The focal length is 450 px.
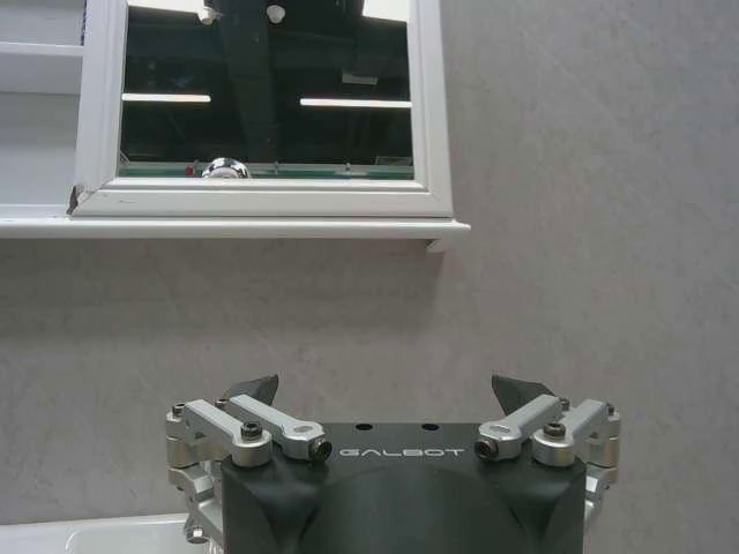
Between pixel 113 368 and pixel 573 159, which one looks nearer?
pixel 113 368

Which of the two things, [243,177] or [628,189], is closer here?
[243,177]

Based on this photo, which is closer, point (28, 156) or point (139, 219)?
point (139, 219)

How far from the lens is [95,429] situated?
61.7 centimetres

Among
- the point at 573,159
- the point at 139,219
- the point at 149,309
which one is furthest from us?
the point at 573,159

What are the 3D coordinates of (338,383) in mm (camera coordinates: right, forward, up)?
(-36, 659, -151)

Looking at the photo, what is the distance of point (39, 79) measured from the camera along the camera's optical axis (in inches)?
25.62

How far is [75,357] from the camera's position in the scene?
629mm

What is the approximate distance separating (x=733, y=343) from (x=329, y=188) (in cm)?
69.8

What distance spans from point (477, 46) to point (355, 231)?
17.00 inches

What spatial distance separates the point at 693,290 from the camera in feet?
2.415

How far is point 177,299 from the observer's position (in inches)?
25.73

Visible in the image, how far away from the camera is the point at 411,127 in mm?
618

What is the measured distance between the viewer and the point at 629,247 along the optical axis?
29.03 inches

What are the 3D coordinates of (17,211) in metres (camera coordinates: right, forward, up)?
(-0.432, 0.559, 0.086)

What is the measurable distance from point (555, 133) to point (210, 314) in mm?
629

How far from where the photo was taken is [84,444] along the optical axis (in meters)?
0.613

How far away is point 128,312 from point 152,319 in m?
0.036

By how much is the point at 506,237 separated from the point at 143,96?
1.835 ft

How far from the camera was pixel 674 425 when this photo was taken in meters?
0.698

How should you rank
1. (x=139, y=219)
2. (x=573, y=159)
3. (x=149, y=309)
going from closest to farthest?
1. (x=139, y=219)
2. (x=149, y=309)
3. (x=573, y=159)

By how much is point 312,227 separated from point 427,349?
0.256m

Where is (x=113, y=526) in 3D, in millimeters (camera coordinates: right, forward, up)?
(-323, 579, -320)
